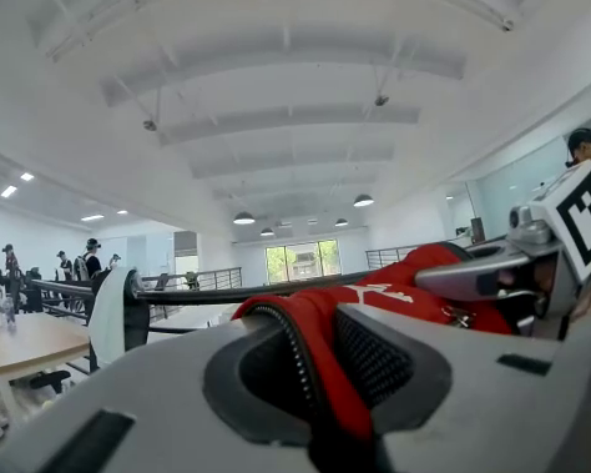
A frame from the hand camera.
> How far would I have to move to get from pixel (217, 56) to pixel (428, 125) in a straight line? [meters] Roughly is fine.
around 4.1 m
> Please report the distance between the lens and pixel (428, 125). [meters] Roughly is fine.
around 3.0 m
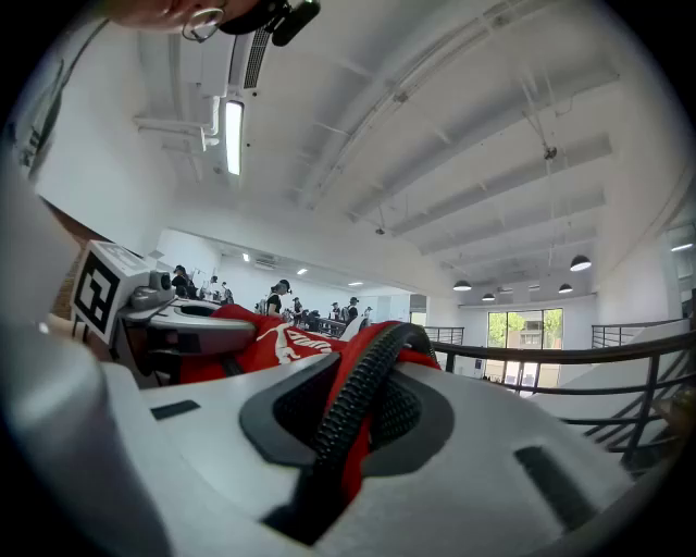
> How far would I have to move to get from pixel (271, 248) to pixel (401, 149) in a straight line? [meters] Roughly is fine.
around 3.2 m
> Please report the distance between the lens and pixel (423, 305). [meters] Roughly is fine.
around 6.5 m
